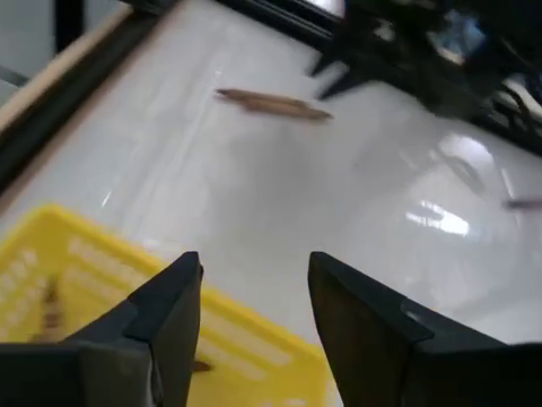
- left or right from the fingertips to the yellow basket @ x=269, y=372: right
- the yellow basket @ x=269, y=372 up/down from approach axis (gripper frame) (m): 0.090 down
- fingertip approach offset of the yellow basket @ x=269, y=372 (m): 0.052
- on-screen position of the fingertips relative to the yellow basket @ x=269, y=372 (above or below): above
